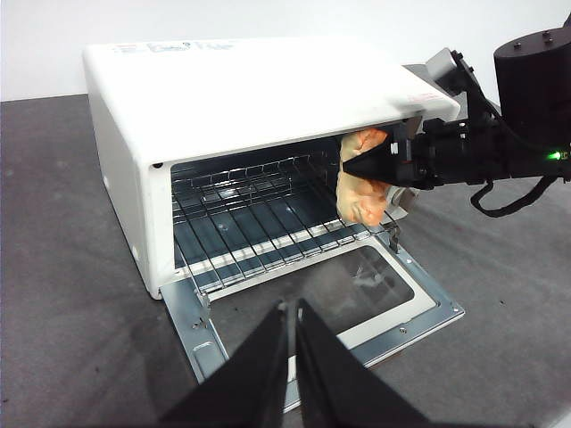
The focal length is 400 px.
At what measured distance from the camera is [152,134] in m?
0.317

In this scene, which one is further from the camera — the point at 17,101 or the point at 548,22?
the point at 548,22

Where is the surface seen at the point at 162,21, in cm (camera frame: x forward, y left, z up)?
(67.9, 21.6, 32.2)

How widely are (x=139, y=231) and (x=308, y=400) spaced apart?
317 mm

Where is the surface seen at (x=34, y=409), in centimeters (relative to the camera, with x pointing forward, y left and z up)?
(34.2, 21.8, -16.5)

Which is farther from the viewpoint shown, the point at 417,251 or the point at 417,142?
the point at 417,251

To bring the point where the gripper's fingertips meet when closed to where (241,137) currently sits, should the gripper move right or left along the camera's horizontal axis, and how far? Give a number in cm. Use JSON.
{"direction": "left", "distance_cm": 4.3}

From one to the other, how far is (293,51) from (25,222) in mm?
378

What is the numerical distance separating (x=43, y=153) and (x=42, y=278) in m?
0.226

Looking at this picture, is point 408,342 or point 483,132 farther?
point 408,342

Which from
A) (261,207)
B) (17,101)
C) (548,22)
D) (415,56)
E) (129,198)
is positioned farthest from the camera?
(548,22)

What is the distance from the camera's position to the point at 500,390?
0.437 metres

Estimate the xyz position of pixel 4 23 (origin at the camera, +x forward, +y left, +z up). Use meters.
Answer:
(0.572, 0.410, 0.272)

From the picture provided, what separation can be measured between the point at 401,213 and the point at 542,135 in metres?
0.265

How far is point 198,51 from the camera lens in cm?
43.7

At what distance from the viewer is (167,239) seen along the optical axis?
0.361 m

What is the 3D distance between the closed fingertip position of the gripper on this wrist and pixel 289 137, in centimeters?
24.8

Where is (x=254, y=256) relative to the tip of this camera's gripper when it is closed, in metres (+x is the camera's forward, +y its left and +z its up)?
(0.344, 0.044, -0.019)

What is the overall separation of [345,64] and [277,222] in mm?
212

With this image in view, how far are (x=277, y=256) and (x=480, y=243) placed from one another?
12.81 inches

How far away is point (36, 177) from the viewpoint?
1.764 ft

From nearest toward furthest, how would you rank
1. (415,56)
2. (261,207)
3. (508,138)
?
1. (508,138)
2. (261,207)
3. (415,56)

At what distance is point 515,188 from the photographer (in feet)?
2.418

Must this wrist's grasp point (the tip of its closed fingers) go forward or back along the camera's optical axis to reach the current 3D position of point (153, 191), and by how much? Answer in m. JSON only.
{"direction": "forward", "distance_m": 0.193}

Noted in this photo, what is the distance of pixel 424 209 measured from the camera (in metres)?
0.643

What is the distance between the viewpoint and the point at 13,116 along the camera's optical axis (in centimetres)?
62.1

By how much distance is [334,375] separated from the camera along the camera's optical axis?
7.7 cm
